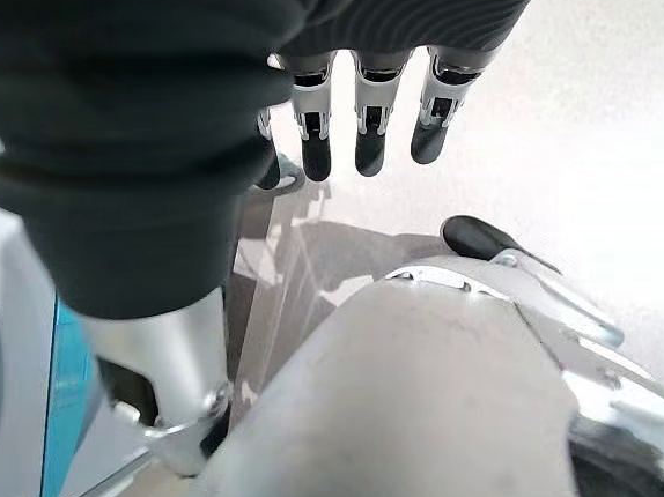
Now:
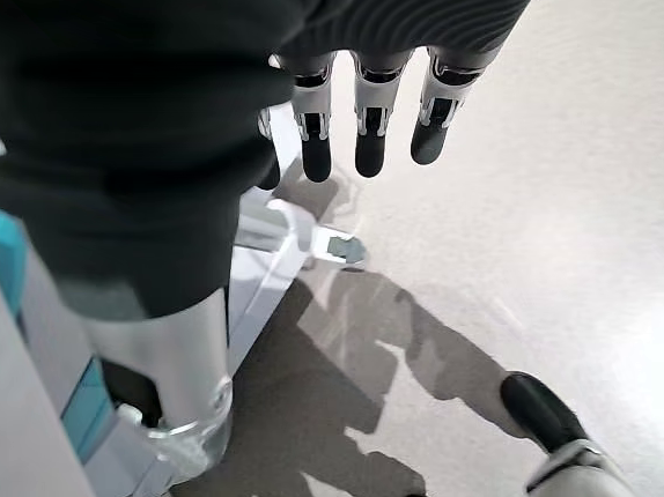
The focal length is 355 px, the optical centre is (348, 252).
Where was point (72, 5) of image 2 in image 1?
on the gripper
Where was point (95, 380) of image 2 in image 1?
[71, 329]
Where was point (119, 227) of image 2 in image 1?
on the gripper
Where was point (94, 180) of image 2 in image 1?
on the gripper
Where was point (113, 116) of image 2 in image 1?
on the gripper
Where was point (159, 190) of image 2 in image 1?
on the gripper
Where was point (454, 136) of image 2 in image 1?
hidden
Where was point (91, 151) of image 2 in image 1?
on the gripper
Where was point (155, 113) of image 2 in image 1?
on the gripper
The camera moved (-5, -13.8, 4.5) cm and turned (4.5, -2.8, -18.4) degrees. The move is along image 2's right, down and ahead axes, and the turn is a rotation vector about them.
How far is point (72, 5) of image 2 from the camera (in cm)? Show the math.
Match in image 1: it moves with the camera, so can't triangulate
Depth by eye ≈ 3.8 cm
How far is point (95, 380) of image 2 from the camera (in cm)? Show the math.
Match in image 1: (71, 329)
Lens distortion: small
With the camera's turn undone = (71, 329) rotated by (-4.5, 2.8, 18.4) degrees = (81, 268)
Disparity in y = 268 − 380 = -112 px
Pixels from centre = 268 − 252 = 16 px
Depth = (focal length × move down − pixels from centre × move ahead) / disparity = (355 × (-13.8) − 16 × 4.5) / (-112) = (-4899 − 72) / (-112) = -4971 / (-112) = 44.4 cm
